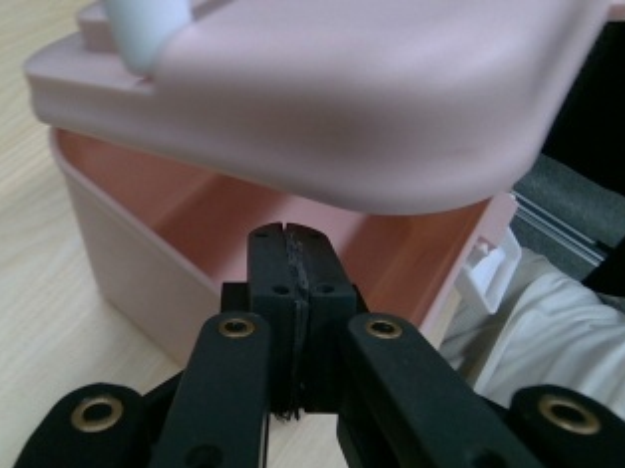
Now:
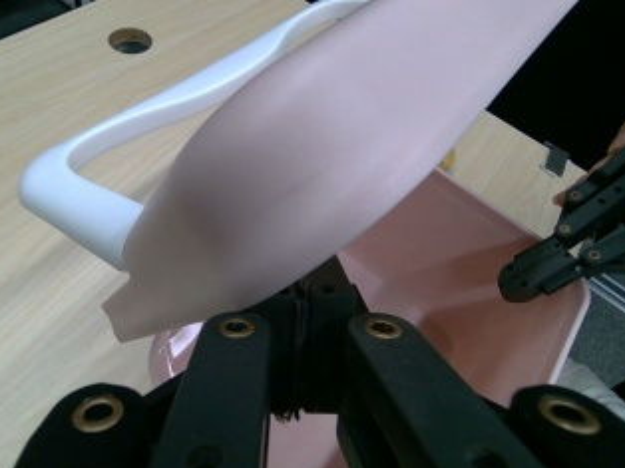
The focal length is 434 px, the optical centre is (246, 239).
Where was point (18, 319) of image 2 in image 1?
out of view
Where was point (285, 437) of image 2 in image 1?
hidden
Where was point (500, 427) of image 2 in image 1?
on the gripper
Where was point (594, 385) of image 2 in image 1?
[554, 271]
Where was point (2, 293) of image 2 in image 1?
out of view
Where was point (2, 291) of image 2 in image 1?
out of view
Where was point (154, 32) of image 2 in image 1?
out of view
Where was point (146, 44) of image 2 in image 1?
out of view
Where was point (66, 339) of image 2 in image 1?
out of view
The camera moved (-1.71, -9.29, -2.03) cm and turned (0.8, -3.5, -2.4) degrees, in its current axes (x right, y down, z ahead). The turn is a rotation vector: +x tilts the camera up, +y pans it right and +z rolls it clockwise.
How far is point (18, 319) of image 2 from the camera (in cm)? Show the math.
Match in image 1: out of view, so can't triangulate
Estimated depth ≈ 31.2 cm
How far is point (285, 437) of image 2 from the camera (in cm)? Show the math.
Match in image 1: hidden, so can't triangulate
Estimated depth ≈ 29.5 cm
